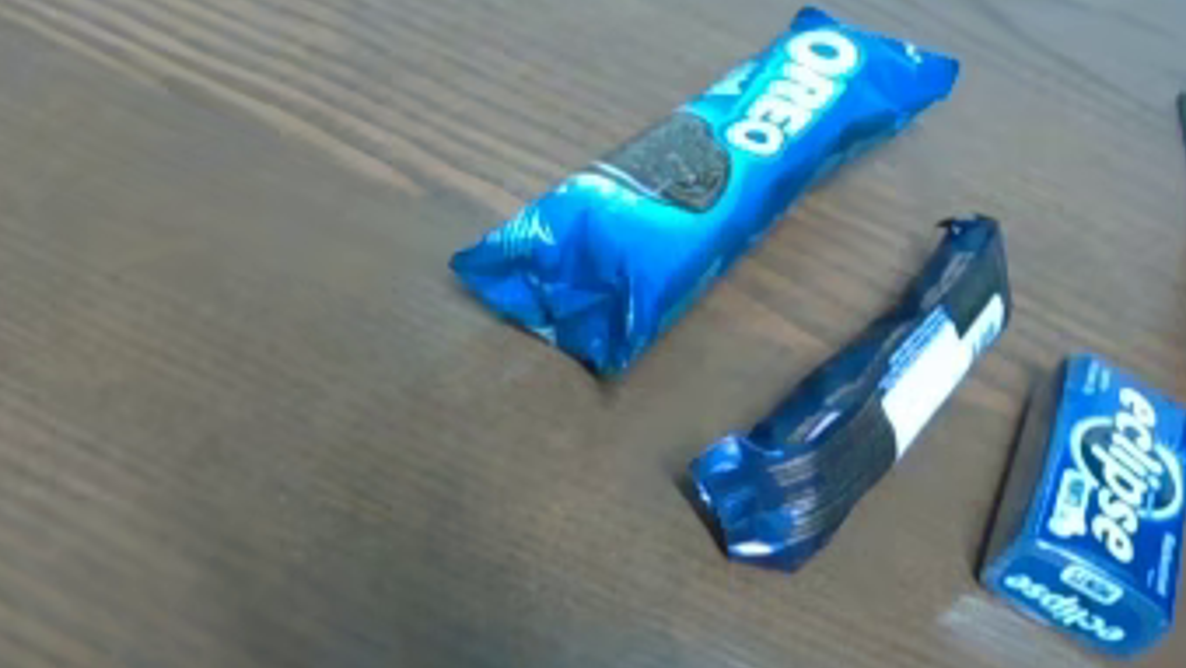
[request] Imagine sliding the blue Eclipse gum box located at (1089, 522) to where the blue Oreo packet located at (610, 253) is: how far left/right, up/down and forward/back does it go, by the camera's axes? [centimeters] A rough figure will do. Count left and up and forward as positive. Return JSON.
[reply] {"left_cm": 11, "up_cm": 6, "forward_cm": -1}
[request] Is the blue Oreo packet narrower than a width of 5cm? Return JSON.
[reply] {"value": true}
